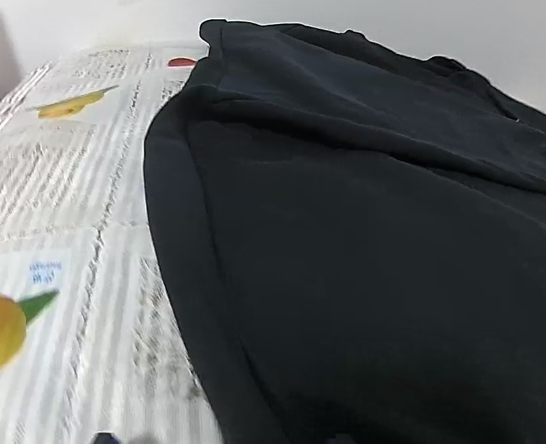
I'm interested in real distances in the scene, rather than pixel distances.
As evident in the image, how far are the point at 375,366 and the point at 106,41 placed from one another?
52.8 centimetres

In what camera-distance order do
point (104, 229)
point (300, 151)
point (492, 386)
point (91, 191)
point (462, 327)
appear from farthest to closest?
point (300, 151) > point (91, 191) > point (104, 229) > point (462, 327) > point (492, 386)

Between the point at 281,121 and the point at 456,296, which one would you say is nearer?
the point at 456,296

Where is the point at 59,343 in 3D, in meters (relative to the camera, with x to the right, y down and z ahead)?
(-0.084, 0.045, 0.141)

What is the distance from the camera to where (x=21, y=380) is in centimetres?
12.4

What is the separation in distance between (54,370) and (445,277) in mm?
175

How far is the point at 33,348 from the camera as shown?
13.6 centimetres

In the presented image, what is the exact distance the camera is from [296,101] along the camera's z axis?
301 millimetres

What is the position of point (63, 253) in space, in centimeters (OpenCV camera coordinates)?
(-10.2, 1.1, 18.1)

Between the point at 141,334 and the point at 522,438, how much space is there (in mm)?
159

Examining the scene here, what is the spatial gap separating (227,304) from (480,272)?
0.421 feet

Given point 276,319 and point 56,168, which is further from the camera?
point 56,168

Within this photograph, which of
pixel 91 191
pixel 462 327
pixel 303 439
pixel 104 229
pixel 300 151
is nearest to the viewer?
pixel 303 439

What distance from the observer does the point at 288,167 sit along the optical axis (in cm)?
23.0

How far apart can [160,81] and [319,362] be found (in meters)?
0.330

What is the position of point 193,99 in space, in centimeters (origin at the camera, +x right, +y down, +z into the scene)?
(-5.1, -8.6, 27.2)

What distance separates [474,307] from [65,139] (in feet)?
0.922

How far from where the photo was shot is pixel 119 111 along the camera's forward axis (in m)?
0.314

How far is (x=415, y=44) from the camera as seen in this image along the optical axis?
547 mm

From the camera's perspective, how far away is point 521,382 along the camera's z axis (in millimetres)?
140

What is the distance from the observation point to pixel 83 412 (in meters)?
0.120

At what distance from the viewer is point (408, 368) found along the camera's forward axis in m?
0.139
